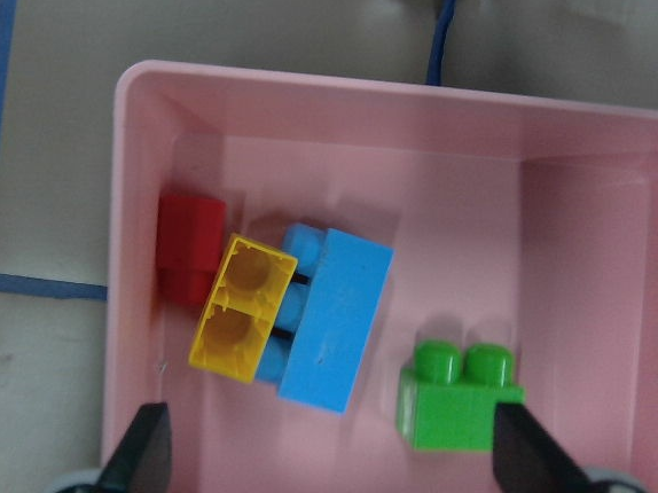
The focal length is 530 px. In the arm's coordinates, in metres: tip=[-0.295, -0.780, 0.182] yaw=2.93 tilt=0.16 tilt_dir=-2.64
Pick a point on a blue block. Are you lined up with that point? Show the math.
Blue block: at (349, 266)
Spot straight below the gripper: (288, 322)
Error right in the image ~ 0.034 m
Error up in the image ~ 0.031 m
Image right, in the arm's axes = (cos(yaw), sin(yaw)) = (cos(2.93), sin(2.93)) = (-0.978, 0.210)
Image up, in the arm's axes = (-sin(yaw), cos(yaw)) = (-0.210, -0.978)
Move = error right * image right + error up * image up = 0.034 * (-0.978, 0.210) + 0.031 * (-0.210, -0.978) = (-0.040, -0.023) m
New position = tip + move = (-0.295, -0.780) + (-0.040, -0.023) = (-0.335, -0.803) m
Length of the move = sqrt((-0.040)**2 + (-0.023)**2) = 0.046 m
Lined up (within 0.02 m)? 0.046 >= 0.02, so no
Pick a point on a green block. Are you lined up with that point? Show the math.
Green block: at (447, 398)
Spot straight below the gripper: (288, 322)
Error right in the image ~ 0.097 m
Error up in the image ~ -0.050 m
Image right, in the arm's axes = (cos(yaw), sin(yaw)) = (cos(2.93), sin(2.93)) = (-0.978, 0.210)
Image up, in the arm's axes = (-sin(yaw), cos(yaw)) = (-0.210, -0.978)
Move = error right * image right + error up * image up = 0.097 * (-0.978, 0.210) + (-0.050) * (-0.210, -0.978) = (-0.084, 0.069) m
New position = tip + move = (-0.295, -0.780) + (-0.084, 0.069) = (-0.379, -0.711) m
Length of the move = sqrt((-0.084)**2 + 0.069**2) = 0.109 m
Lined up (within 0.02 m)? 0.109 >= 0.02, so no
